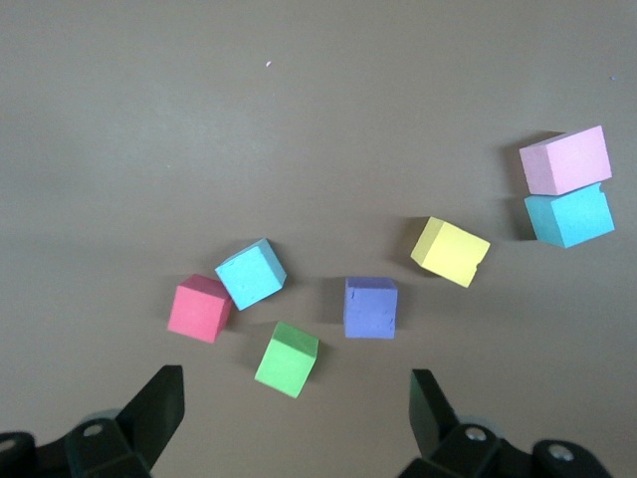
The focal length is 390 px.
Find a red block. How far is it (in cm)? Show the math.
Position in the image: (200, 310)
Edges: (192, 337), (210, 278)
Size in the image = √((210 - 192)² + (337 - 278)²) = 62 px
True size ≈ 7.9 cm
Distance = focal length × true size / size in the image = 390 × 7.9 / 62 = 49.7 cm
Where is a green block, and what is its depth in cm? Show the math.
Position in the image: (287, 359)
Edges: (274, 389), (302, 330)
Size in the image = √((302 - 274)² + (389 - 330)²) = 65 px
True size ≈ 8.2 cm
Distance = focal length × true size / size in the image = 390 × 8.2 / 65 = 49.2 cm
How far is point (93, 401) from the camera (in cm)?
55.4
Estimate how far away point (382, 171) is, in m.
0.494
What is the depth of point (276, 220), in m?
0.507
